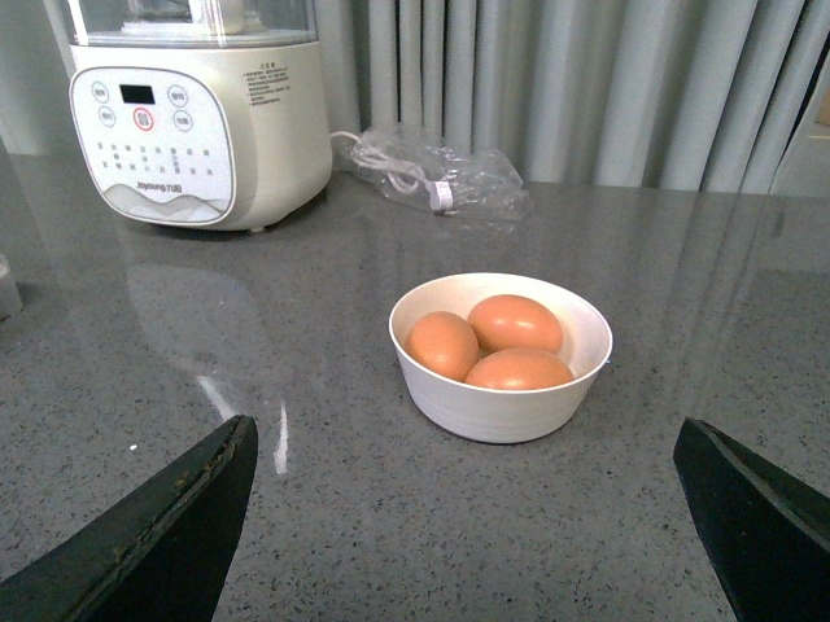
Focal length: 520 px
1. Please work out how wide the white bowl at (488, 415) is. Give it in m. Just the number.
0.103
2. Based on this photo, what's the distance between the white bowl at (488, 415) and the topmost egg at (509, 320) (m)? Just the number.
0.072
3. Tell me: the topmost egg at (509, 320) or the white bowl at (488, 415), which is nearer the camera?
white bowl
